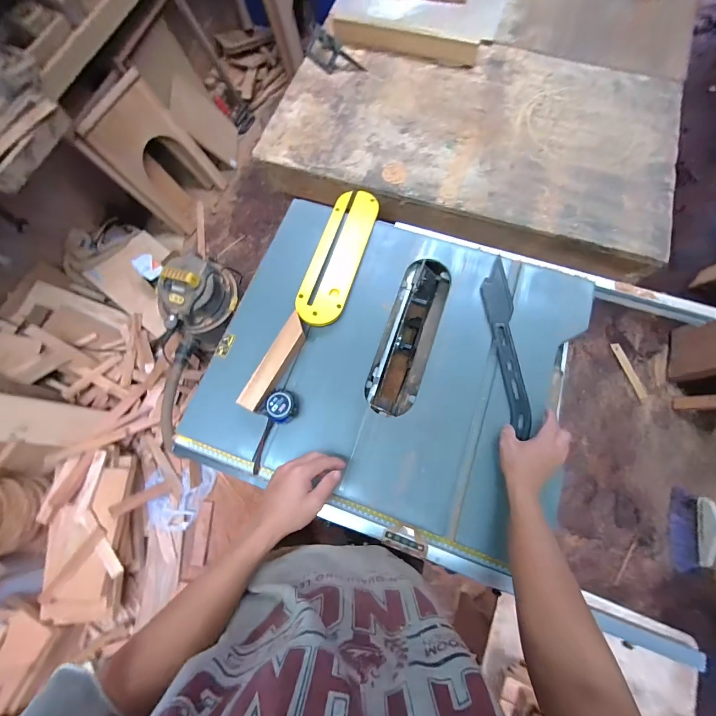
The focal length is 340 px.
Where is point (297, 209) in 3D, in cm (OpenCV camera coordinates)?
(-13.8, -34.1, 77.7)

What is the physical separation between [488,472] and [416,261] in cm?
44.5

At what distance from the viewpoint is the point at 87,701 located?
27.3 cm

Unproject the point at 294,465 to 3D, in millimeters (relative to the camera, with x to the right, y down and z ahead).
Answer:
(-92, 156, 490)

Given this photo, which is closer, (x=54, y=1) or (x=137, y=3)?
(x=54, y=1)

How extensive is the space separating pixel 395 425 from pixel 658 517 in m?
1.495

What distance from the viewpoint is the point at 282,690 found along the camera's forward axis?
8.90 inches

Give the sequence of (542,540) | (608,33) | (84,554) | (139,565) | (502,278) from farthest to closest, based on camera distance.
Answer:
(139,565)
(84,554)
(608,33)
(502,278)
(542,540)

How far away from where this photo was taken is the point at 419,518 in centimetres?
58.1

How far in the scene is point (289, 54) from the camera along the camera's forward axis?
219.4cm

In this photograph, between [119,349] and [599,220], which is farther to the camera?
[119,349]

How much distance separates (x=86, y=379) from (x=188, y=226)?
3.216 ft

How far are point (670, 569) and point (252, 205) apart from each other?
265.0cm

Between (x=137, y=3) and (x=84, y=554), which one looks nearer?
(x=84, y=554)

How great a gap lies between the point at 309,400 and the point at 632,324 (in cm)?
181.2

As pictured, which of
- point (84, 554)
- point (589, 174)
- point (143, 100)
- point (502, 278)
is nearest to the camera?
point (502, 278)

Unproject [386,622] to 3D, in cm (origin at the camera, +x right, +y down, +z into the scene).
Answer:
(2.8, 26.4, 33.8)

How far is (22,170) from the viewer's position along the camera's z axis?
3.770 ft

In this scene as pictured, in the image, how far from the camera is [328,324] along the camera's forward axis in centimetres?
67.3

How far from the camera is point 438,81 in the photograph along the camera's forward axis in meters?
0.937

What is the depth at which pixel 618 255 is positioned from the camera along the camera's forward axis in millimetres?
763

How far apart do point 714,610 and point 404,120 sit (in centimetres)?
204.7

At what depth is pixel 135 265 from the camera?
1632mm
